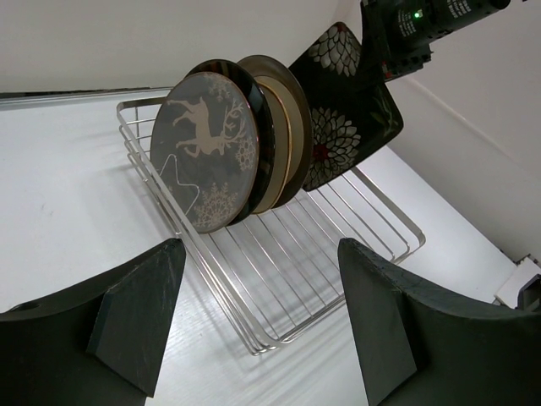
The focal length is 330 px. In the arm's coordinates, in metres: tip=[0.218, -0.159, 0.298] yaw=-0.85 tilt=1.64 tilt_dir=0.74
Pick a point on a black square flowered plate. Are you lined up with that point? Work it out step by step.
Black square flowered plate: pixel (356, 117)
Going straight down, the gripper lands at: (186, 400)
Gap right in the image: about 0.161 m
Gap up in the image: about 0.322 m
Image right, in the arm's axes = (cos(yaw), sin(yaw)) = (cos(-0.85), sin(-0.85)) = (0.660, -0.751)
Image up, in the arm's axes = (-sin(yaw), cos(yaw)) = (0.751, 0.660)
Move = gap right * image right + gap up * image up = 0.161 * (0.660, -0.751) + 0.322 * (0.751, 0.660) = (0.348, 0.092) m
Target = tip + move = (0.218, -0.159) + (0.348, 0.092) = (0.566, -0.067) m
Length of the move = sqrt(0.348^2 + 0.092^2) = 0.360 m
Lined up (within 0.02 m)? 0.360 >= 0.02, so no
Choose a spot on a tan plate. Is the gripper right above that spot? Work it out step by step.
Tan plate: pixel (269, 72)
Going straight down, the gripper lands at: (186, 400)
Gap right in the image: about 0.025 m
Gap up in the image: about 0.332 m
Image right, in the arm's axes = (cos(yaw), sin(yaw)) = (cos(-0.85), sin(-0.85)) = (0.660, -0.751)
Image up, in the arm's axes = (-sin(yaw), cos(yaw)) = (0.751, 0.660)
Move = gap right * image right + gap up * image up = 0.025 * (0.660, -0.751) + 0.332 * (0.751, 0.660) = (0.266, 0.200) m
Target = tip + move = (0.218, -0.159) + (0.266, 0.200) = (0.484, 0.041) m
Length of the move = sqrt(0.266^2 + 0.200^2) = 0.333 m
Lined up (within 0.02 m)? 0.333 >= 0.02, so no
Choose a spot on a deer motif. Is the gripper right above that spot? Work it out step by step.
Deer motif: pixel (196, 113)
Going straight down, the gripper lands at: (186, 400)
Gap right in the image: about -0.055 m, after correcting for the viewing angle (in raw pixels, the point is right of the landing spot)
Gap up in the image: about 0.308 m
Image right, in the arm's axes = (cos(yaw), sin(yaw)) = (cos(-0.85), sin(-0.85)) = (0.660, -0.751)
Image up, in the arm's axes = (-sin(yaw), cos(yaw)) = (0.751, 0.660)
Move = gap right * image right + gap up * image up = -0.055 * (0.660, -0.751) + 0.308 * (0.751, 0.660) = (0.195, 0.245) m
Target = tip + move = (0.218, -0.159) + (0.195, 0.245) = (0.413, 0.086) m
Length of the move = sqrt(0.195^2 + 0.245^2) = 0.313 m
Lined up (within 0.02 m)? 0.313 >= 0.02, so no
